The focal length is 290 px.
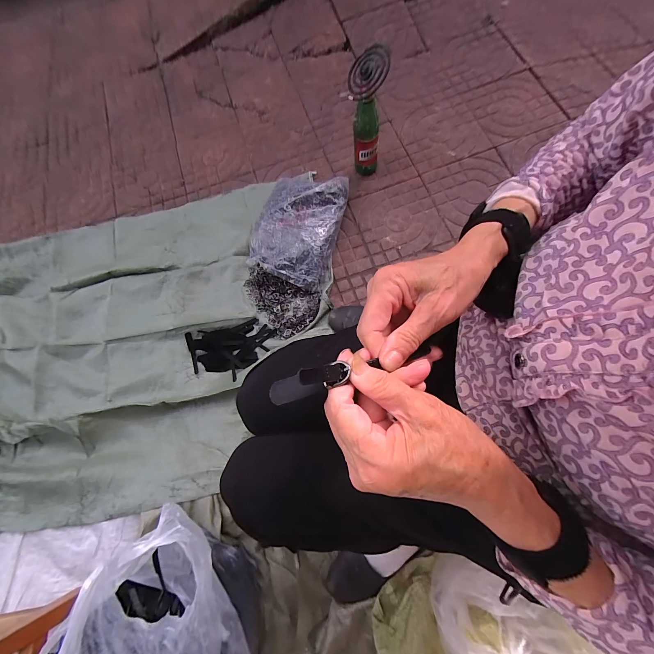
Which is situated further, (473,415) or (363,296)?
(363,296)

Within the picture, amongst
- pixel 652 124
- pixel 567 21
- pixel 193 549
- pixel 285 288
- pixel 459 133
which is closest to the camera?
pixel 652 124

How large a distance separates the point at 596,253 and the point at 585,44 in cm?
142.2

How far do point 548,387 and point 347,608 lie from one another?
2.101 feet

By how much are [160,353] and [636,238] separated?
88.2 cm

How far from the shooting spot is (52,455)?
69.0cm

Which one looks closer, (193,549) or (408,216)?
(193,549)

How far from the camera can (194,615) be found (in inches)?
16.34

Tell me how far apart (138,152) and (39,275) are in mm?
512

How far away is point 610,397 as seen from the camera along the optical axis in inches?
6.64

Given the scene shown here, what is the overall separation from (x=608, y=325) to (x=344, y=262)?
69.1cm

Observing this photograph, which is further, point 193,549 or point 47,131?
point 47,131

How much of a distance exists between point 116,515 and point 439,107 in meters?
1.467

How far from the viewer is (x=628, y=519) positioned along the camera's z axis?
0.584ft

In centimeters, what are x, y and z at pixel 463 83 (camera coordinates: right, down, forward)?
(47.0, -84.1, 98.7)

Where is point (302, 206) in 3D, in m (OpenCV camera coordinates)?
(-0.072, -0.348, 0.827)

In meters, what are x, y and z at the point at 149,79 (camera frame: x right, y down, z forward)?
(-0.655, -0.916, 1.058)

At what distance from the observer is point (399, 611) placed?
545 mm

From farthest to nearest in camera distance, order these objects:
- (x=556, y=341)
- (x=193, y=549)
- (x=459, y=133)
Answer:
(x=459, y=133)
(x=193, y=549)
(x=556, y=341)

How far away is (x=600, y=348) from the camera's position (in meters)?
0.181

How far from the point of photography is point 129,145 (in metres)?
0.972

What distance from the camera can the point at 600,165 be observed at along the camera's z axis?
268 mm

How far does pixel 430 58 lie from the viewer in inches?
40.68
